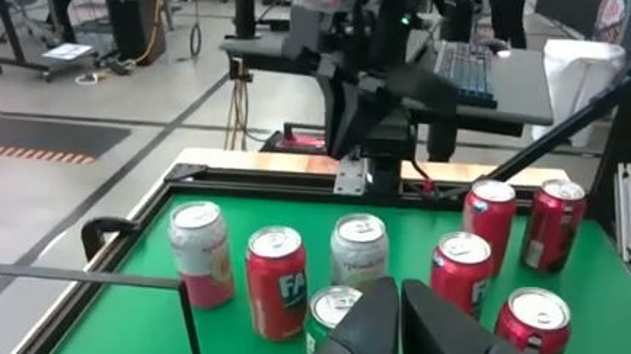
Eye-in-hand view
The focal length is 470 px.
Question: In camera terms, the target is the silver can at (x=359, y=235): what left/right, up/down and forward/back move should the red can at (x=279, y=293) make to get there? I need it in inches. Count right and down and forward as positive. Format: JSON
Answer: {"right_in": 3.3, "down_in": -2.4, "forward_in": 0.8}

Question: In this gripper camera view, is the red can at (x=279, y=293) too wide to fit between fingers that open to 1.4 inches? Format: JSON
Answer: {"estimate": true}

